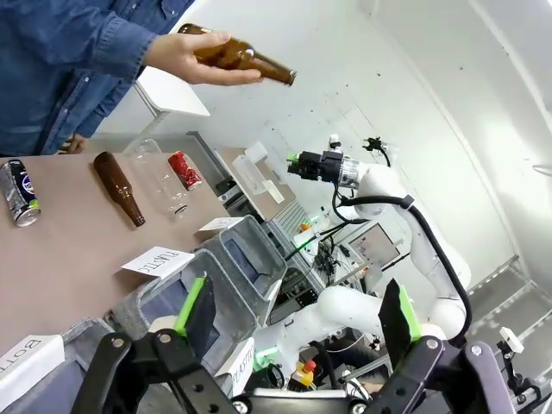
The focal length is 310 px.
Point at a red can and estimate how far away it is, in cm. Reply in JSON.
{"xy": [185, 169], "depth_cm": 97.8}
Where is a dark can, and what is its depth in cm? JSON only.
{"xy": [17, 194], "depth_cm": 39.0}
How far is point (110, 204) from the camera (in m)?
0.644
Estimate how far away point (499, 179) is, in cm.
249.5
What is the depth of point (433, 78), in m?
2.629
